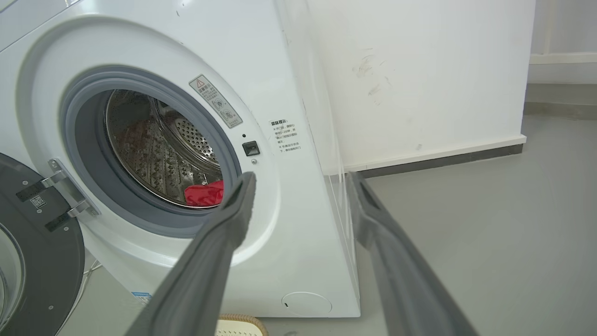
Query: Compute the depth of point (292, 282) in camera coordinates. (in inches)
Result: 19.1 in, roughly.
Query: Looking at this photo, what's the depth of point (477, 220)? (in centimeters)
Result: Around 67.9 cm.
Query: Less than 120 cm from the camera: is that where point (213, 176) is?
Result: yes
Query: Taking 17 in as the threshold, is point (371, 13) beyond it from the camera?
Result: yes
